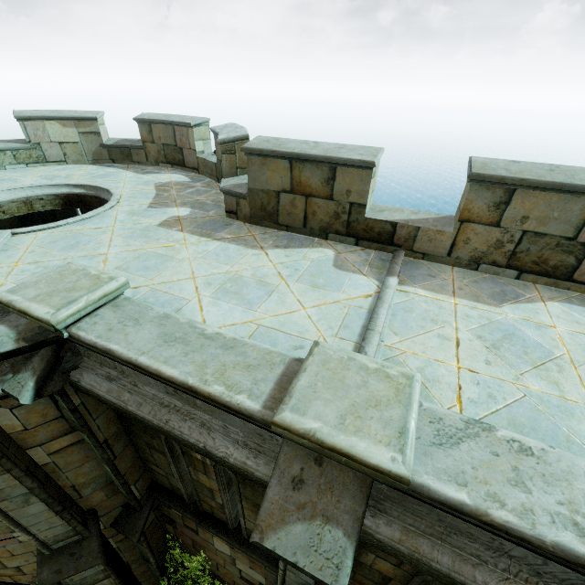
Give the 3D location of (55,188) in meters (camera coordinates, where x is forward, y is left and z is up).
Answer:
(7.87, 6.38, 2.79)

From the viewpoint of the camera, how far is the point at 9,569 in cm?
579

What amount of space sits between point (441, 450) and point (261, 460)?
167 cm

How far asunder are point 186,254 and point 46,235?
9.10 feet

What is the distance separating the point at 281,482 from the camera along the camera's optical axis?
238cm

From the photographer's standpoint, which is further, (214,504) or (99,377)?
(214,504)

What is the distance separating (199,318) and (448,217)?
4302 millimetres

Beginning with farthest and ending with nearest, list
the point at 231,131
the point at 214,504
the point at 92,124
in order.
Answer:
the point at 92,124 > the point at 231,131 > the point at 214,504

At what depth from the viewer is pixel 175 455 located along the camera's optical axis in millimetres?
4660

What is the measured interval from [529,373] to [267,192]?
472cm

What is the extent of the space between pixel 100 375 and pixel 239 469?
2089mm

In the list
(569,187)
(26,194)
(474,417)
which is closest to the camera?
(474,417)

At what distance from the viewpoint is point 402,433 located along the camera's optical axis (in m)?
2.02

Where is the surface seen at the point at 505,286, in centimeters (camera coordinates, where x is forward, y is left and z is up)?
(438, -320, 9)

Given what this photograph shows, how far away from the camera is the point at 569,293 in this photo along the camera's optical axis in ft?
14.0

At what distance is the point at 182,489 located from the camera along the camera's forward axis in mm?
5332

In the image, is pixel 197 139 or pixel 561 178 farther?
pixel 197 139

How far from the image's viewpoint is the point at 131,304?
3.48 m

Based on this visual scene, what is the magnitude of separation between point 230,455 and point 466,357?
2690 millimetres

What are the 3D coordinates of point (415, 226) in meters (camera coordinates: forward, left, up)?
(4.76, -2.00, 1.08)

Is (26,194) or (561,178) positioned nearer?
(561,178)

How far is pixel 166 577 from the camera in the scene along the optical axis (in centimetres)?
764

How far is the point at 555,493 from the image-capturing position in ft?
6.43
